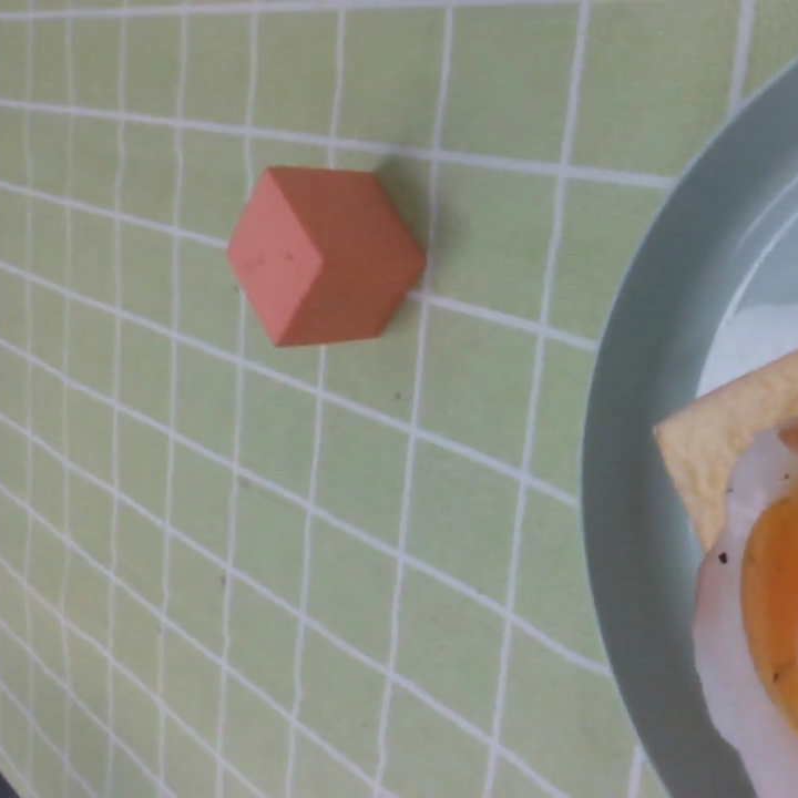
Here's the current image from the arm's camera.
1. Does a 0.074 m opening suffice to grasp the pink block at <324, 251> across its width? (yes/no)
Yes.
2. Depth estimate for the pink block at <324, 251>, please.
About 26.5 cm.
